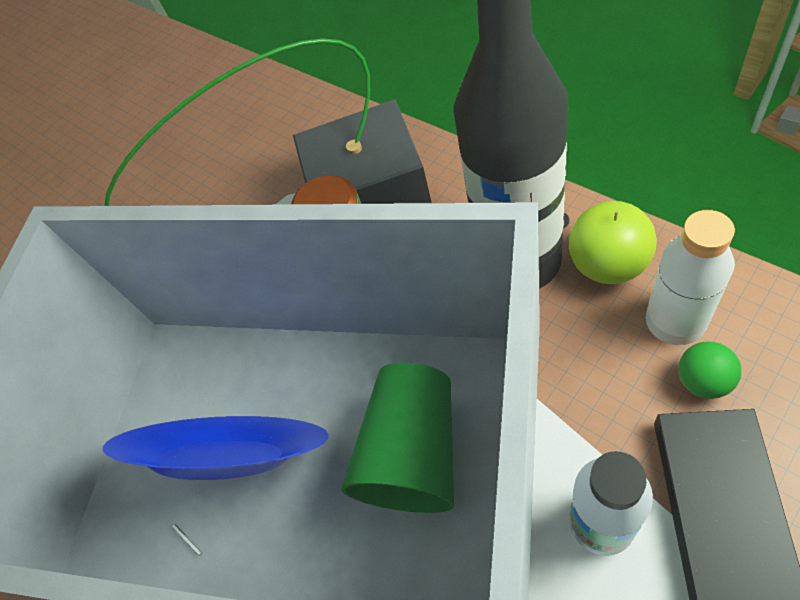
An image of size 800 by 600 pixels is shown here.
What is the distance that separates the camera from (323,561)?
0.480 metres

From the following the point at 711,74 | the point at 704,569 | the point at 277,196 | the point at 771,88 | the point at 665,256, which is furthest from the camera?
the point at 711,74

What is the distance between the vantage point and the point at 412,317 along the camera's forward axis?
534 millimetres

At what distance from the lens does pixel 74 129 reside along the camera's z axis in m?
0.810

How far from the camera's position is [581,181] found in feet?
5.558

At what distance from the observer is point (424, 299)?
50.5cm

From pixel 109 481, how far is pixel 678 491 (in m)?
0.454

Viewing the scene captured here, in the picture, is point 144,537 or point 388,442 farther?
point 144,537

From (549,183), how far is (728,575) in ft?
0.927

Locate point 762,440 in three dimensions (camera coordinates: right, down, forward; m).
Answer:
(0.253, 0.098, 0.446)

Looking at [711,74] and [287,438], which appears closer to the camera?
[287,438]

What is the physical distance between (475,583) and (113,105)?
0.718m

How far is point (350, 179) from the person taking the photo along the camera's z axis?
1.915ft

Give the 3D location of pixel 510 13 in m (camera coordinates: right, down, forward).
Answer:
(0.061, -0.159, 0.355)

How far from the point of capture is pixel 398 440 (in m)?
0.436

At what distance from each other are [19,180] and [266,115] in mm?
317

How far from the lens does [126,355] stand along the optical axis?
1.916ft
